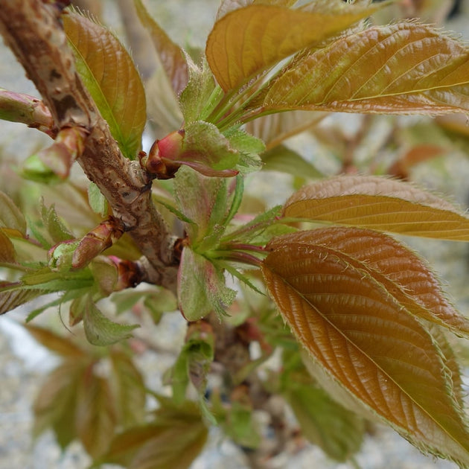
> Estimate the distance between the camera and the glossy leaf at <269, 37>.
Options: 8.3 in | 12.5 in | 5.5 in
5.5 in
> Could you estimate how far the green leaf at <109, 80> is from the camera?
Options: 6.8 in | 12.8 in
6.8 in
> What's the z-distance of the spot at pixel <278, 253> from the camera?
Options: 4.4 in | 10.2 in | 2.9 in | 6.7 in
6.7 in
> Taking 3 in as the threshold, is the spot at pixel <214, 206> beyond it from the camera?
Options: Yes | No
Yes
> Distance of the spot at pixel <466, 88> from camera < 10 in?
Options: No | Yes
Yes
